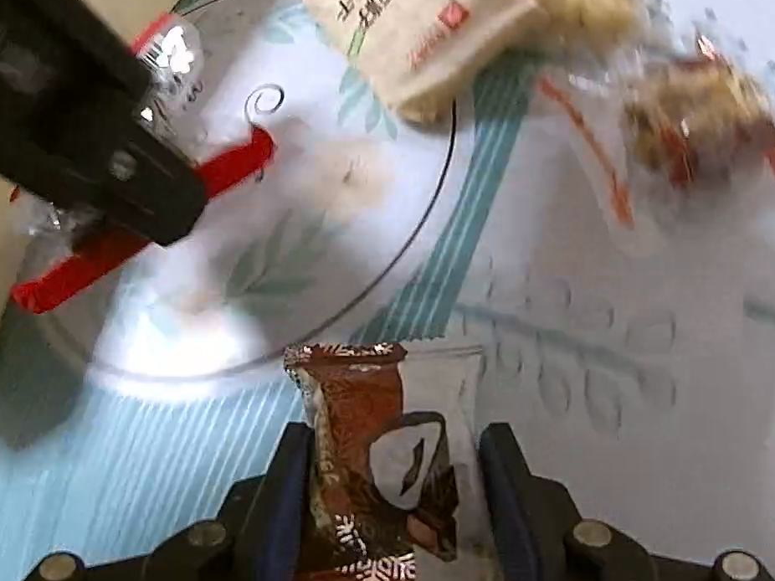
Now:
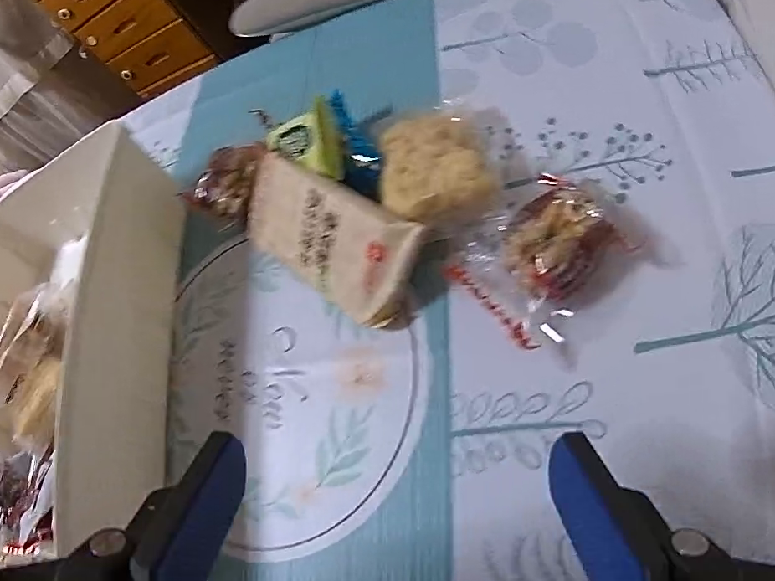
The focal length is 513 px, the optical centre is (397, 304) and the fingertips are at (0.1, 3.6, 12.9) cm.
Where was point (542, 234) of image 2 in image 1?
[695, 92]
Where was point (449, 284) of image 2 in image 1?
[532, 107]
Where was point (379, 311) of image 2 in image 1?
[419, 97]
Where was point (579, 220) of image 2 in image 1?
[744, 102]
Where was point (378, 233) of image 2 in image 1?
out of view
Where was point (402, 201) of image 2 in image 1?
out of view
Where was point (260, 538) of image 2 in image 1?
[111, 350]
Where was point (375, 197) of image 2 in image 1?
out of view
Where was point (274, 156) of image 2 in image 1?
out of view
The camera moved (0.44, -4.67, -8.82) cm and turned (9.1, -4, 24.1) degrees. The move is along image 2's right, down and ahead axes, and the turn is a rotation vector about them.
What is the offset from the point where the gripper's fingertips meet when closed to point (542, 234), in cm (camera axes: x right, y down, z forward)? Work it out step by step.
In image 1: (695, 92)
Lens distortion: too large to triangulate
Estimated depth ≈ 22.2 cm
Right of the camera ≈ 6.5 cm
Down from the camera ≈ -3.1 cm
Offset = (right, down, depth) - fingertips = (6.5, -3.1, 22.2) - (0.1, 3.6, 12.9) = (6.4, -6.7, 9.3) cm
Between the fingers? no
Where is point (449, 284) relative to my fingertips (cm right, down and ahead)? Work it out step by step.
In image 1: (532, 107)
Lens distortion: too large to triangulate
Estimated depth ≈ 26.4 cm
Right of the camera = (x - centre x) × depth / focal length = (449 - 397) × 26.4 / 513 = 2.7 cm
Down from the camera = (y - centre y) × depth / focal length = (284 - 304) × 26.4 / 513 = -1.0 cm
Offset = (right, down, depth) - fingertips = (2.7, -1.0, 26.4) - (0.1, 3.6, 12.9) = (2.6, -4.6, 13.5) cm
Between the fingers? no
